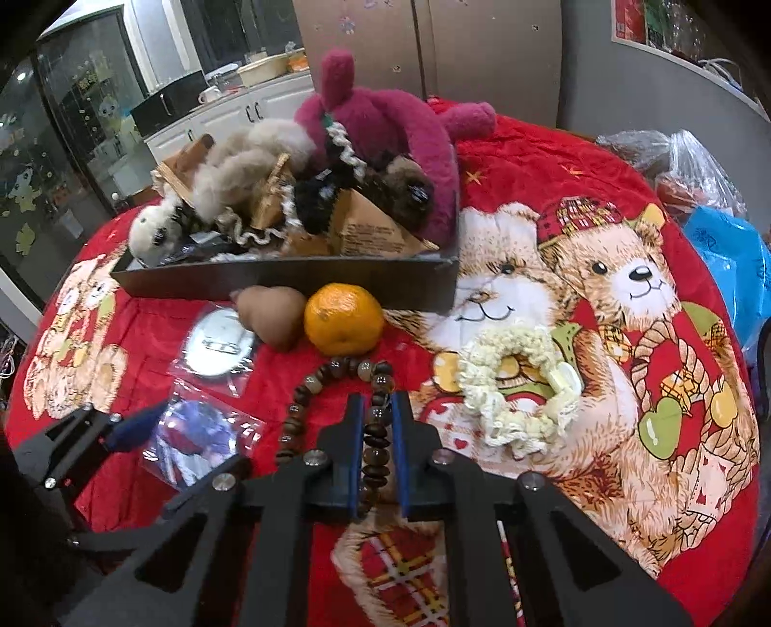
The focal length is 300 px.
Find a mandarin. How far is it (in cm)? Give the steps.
Pixel: (343, 319)
Edge pixels: (303, 320), (385, 320)
Apparent span = 385 - 303 = 82 px
Physical span ~ 4.1 cm
Depth = focal length * physical span / apparent span = 300 * 4.1 / 82 = 15.0 cm
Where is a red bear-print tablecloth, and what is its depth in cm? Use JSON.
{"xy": [506, 159], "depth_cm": 24.9}
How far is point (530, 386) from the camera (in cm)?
13.2
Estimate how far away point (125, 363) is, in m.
0.182
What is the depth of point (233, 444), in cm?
13.0
